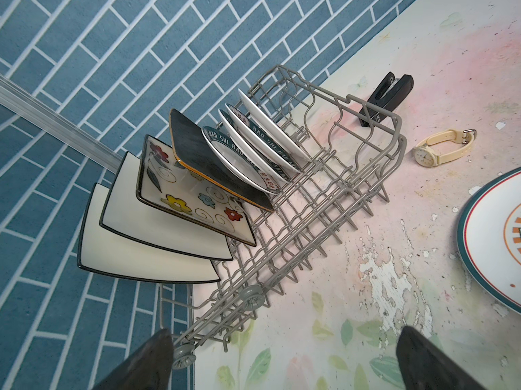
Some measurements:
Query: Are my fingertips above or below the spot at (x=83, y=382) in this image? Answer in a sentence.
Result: In the image, the fingertips are above the spot at (x=83, y=382).
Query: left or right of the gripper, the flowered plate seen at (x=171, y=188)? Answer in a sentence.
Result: Horizontally, the flowered plate seen at (x=171, y=188) is offset from the gripper to the left.
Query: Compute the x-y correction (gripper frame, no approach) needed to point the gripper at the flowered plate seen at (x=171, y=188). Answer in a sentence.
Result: Move the gripper 17.7 centimeters to the left and 5.6 centimeters down.
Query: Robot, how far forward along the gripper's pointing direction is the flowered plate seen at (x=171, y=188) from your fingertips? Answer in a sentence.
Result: To be level with the flowered plate seen at (x=171, y=188), the gripper must still advance 26.2 centimeters.
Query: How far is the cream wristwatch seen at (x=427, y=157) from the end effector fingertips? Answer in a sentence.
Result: The Euclidean distance from the gripper fingertips to the cream wristwatch seen at (x=427, y=157) is 31.3 centimeters.
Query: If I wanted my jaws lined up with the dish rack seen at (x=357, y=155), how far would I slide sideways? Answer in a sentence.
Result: The left/right displacement of the dish rack seen at (x=357, y=155) relative to the tool tip is 12.4 centimeters to the right.
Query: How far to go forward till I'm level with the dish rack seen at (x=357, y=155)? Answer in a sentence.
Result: Along the gripper's pointing direction, the dish rack seen at (x=357, y=155) lies ahead of the fingertips by 32.2 centimeters.
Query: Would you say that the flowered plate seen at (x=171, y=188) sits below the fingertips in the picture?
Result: No.
